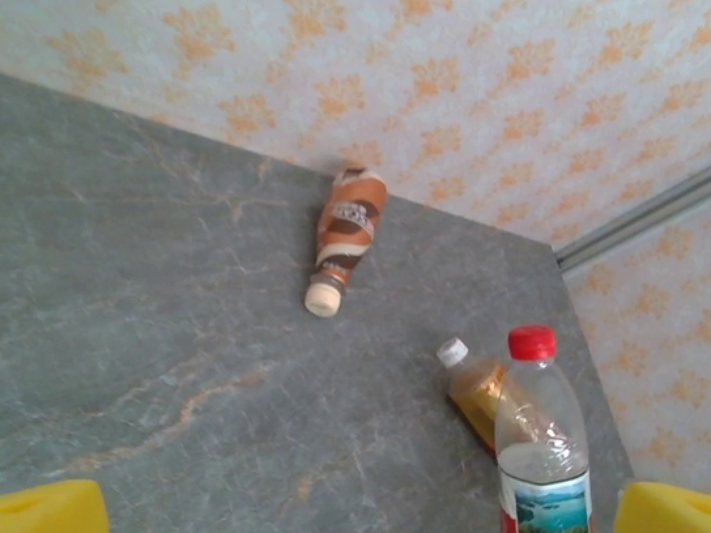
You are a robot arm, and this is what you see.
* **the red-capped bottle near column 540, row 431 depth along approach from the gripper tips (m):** 0.22
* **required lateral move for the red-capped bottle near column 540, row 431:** right
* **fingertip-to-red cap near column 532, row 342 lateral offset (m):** right by 0.12
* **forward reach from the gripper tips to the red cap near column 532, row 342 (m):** 0.24
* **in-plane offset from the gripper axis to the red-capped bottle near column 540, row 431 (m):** right by 0.12 and down by 0.15
